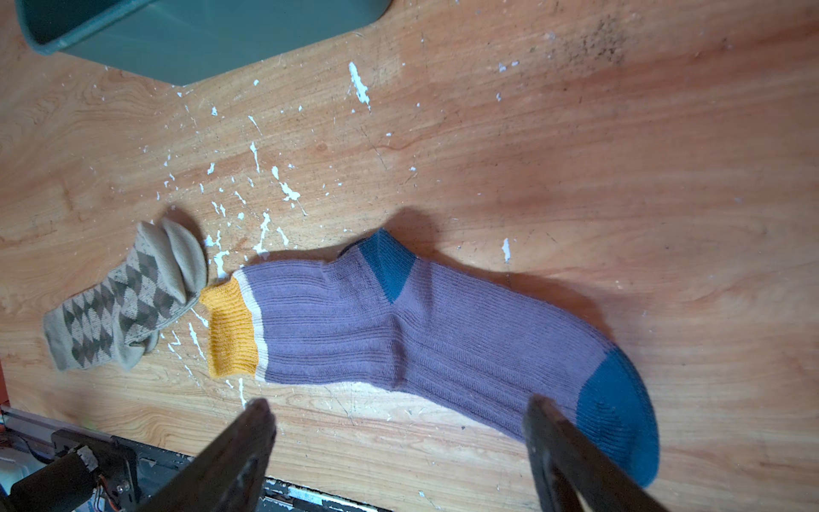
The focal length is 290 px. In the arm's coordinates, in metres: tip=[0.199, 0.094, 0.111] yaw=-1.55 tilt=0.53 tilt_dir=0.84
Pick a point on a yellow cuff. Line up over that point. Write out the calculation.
Yellow cuff: at (231, 347)
Going straight down, the gripper lands at: (455, 318)
Gap right in the picture ≈ -0.190 m
Gap up in the picture ≈ -0.046 m
Picture right, in the arm's axes = (cos(yaw), sin(yaw)) = (cos(-1.55), sin(-1.55)) = (0.021, -1.000)
Picture up, in the arm's axes = (-sin(yaw), cos(yaw)) = (1.000, 0.021)
Move = gap right · picture right + gap up · picture up = -0.190 · (0.021, -1.000) + (-0.046) · (1.000, 0.021) = (-0.050, 0.189) m
New position = tip + move = (0.199, 0.094) + (-0.050, 0.189) = (0.149, 0.283) m
Length of the move = √((-0.050)² + 0.189²) = 0.196 m
Lined up before the move (within 0.02 m)? 0.196 ≥ 0.02, so no
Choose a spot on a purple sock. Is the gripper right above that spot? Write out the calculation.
Purple sock: at (379, 317)
Going straight down, the gripper lands at: (455, 318)
Gap right in the picture ≈ -0.051 m
Gap up in the picture ≈ -0.005 m
Picture right, in the arm's axes = (cos(yaw), sin(yaw)) = (cos(-1.55), sin(-1.55)) = (0.021, -1.000)
Picture up, in the arm's axes = (-sin(yaw), cos(yaw)) = (1.000, 0.021)
Move = gap right · picture right + gap up · picture up = -0.051 · (0.021, -1.000) + (-0.005) · (1.000, 0.021) = (-0.006, 0.051) m
New position = tip + move = (0.199, 0.094) + (-0.006, 0.051) = (0.193, 0.145) m
Length of the move = √((-0.006)² + 0.051²) = 0.051 m
Lined up (within 0.02 m)? 0.051 ≥ 0.02, so no
